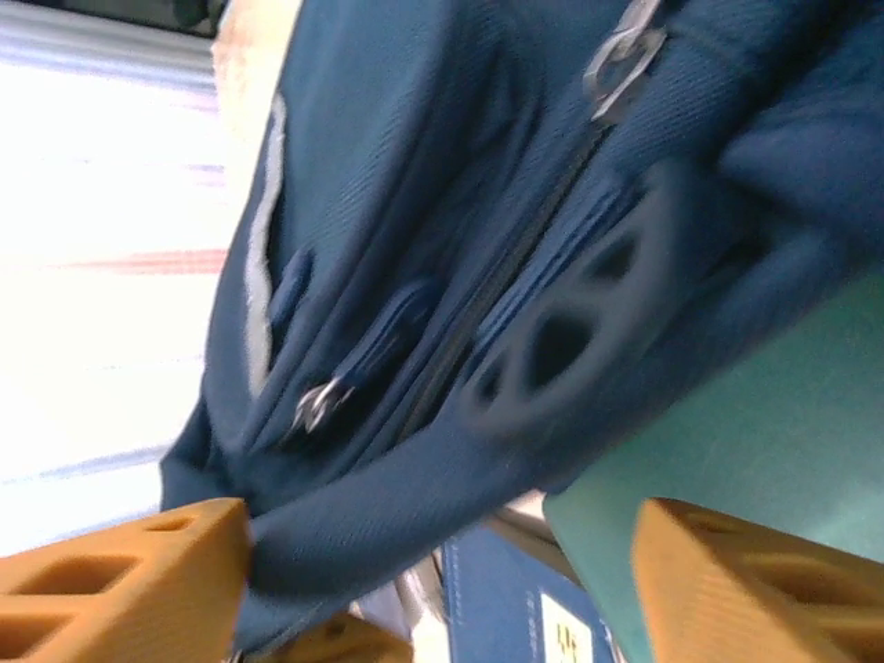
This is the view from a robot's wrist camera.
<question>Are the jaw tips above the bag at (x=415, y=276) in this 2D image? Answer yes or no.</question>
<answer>no</answer>
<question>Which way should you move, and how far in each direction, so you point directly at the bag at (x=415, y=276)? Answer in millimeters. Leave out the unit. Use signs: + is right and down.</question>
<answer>-7, -27</answer>
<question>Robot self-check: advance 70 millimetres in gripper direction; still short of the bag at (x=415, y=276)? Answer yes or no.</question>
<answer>no</answer>
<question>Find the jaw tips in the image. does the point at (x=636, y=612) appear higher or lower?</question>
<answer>lower</answer>
